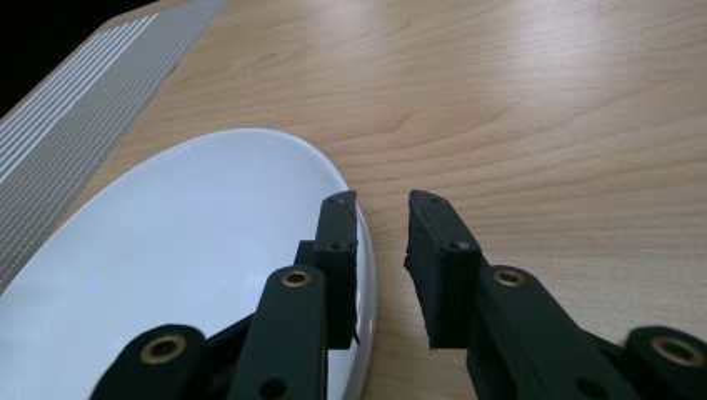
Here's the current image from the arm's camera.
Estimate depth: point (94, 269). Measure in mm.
200
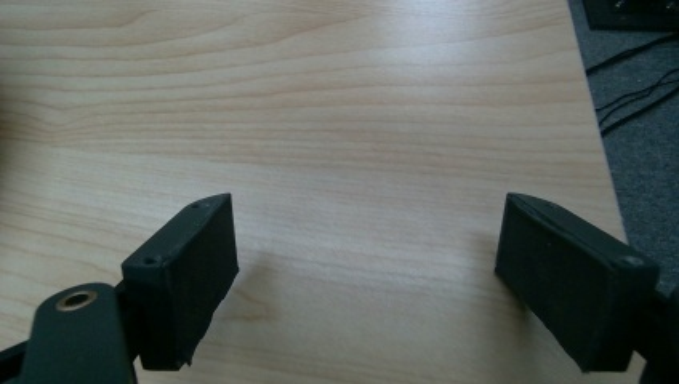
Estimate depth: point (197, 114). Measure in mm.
139
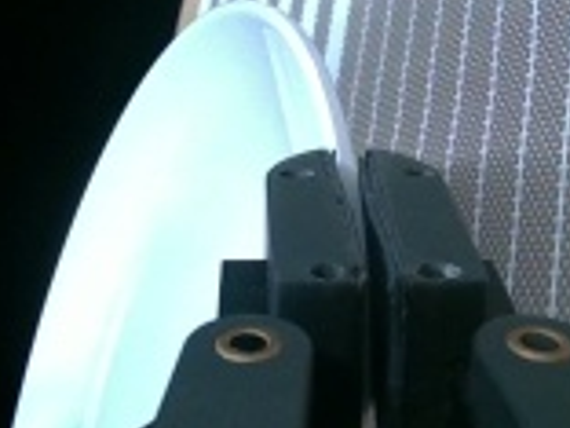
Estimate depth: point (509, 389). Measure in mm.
66
